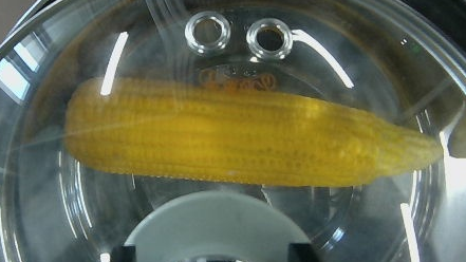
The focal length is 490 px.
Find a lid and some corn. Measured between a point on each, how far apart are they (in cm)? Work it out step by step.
Lid: at (279, 80), depth ≈ 24.0 cm
Corn: at (152, 127), depth ≈ 22.8 cm
Gap across the image ≈ 6.6 cm
Depth gap = 24.0 - 22.8 = 1.2 cm
Straight-line distance = √(gap across the image² + depth gap²) = √(6.6² + 1.2²) = 6.7 cm
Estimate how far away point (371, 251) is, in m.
0.242
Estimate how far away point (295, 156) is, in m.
0.221
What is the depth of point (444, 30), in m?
0.177
